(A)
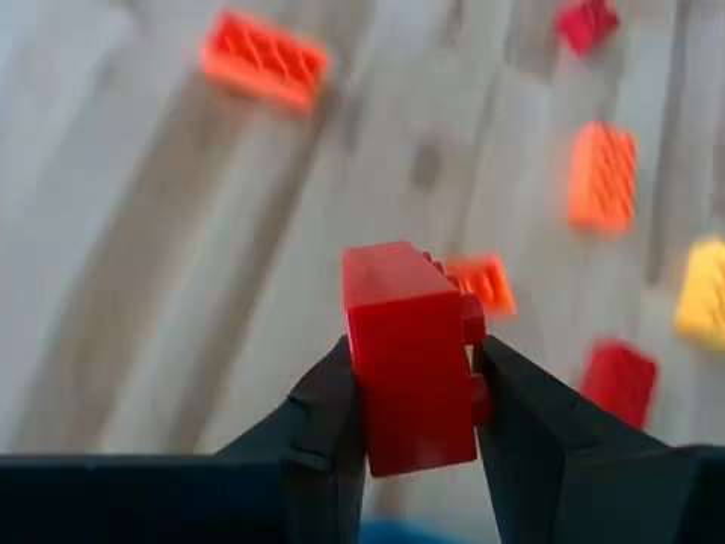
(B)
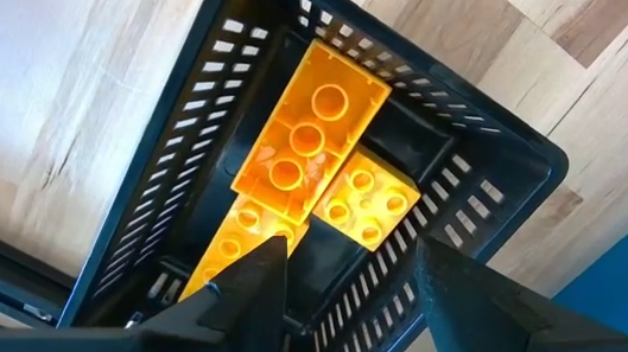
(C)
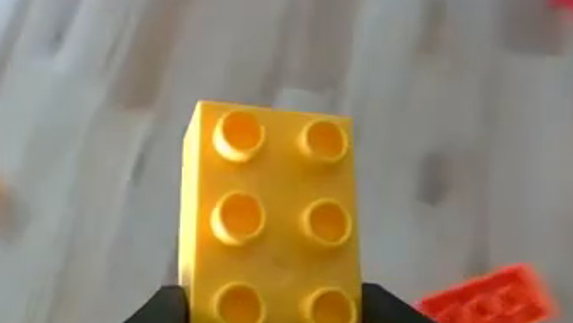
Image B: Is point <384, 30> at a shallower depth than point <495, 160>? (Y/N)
Y
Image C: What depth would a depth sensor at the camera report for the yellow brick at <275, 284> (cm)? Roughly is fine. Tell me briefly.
About 10 centimetres from the camera.
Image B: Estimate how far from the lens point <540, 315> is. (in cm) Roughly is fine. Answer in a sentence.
It's about 6 centimetres away.
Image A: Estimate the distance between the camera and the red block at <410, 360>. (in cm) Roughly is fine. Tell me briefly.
8 centimetres.
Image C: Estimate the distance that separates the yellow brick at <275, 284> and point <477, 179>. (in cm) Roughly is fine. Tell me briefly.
approx 28 centimetres
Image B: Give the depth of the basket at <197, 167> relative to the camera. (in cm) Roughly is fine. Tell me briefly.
16 centimetres.
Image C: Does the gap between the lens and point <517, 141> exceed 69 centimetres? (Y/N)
N
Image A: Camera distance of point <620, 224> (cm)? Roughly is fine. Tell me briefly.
29 centimetres or so.
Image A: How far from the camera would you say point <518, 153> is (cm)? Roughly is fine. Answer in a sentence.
Point <518, 153> sits about 32 centimetres away.
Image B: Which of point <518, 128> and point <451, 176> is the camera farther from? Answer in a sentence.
Point <451, 176> is further.
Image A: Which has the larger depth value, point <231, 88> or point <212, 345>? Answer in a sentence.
It's point <231, 88>.
